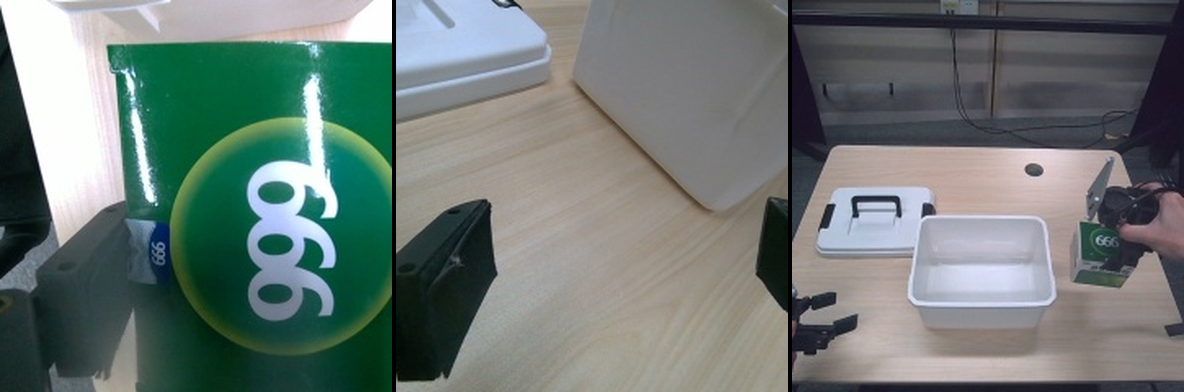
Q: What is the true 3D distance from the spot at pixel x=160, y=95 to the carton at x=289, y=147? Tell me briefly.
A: Estimated: 3.0 centimeters.
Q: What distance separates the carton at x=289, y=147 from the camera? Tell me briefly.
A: The carton at x=289, y=147 sits about 7.4 centimeters away.
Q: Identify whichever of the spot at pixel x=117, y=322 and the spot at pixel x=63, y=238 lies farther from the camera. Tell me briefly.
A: The spot at pixel x=63, y=238, by depth.
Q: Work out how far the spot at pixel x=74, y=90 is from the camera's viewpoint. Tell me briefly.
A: That's 27.0 centimeters.
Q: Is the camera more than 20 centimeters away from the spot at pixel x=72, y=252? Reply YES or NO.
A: NO.
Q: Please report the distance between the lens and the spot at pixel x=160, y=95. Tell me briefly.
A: The depth is 7.7 centimeters.
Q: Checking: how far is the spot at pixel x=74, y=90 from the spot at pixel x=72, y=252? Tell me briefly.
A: It's about 22.2 centimeters.
